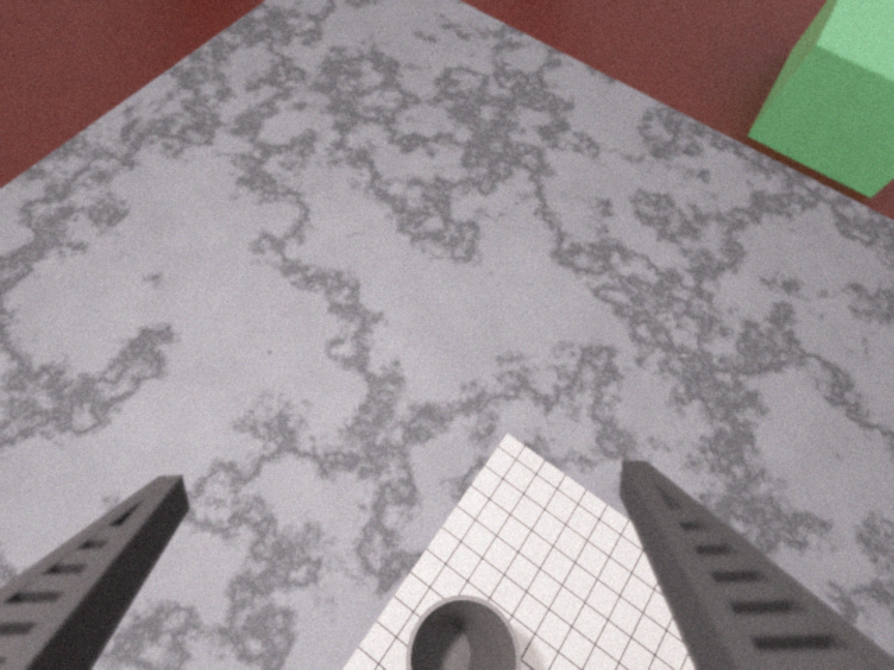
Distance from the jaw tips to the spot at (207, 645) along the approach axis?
~0.238 meters
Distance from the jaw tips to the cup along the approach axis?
~0.254 meters
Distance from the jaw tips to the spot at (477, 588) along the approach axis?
~0.283 meters
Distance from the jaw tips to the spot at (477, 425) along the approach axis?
~0.385 meters
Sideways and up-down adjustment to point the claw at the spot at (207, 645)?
left by 0.168 meters, then down by 0.301 meters
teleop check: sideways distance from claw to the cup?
right by 0.021 meters
